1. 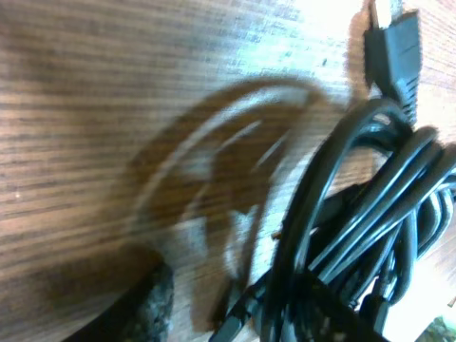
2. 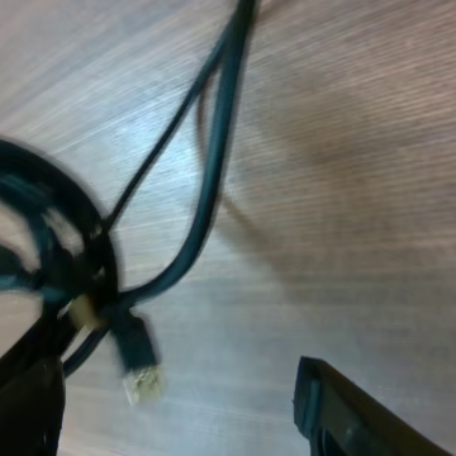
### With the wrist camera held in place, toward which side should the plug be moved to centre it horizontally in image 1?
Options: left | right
left

